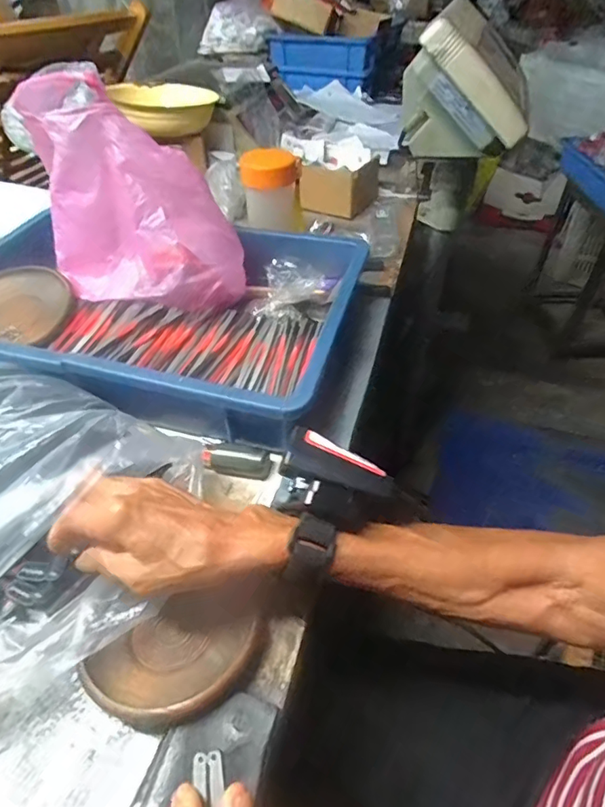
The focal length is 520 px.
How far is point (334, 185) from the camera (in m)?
0.808
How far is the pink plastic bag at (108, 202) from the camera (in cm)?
51.8
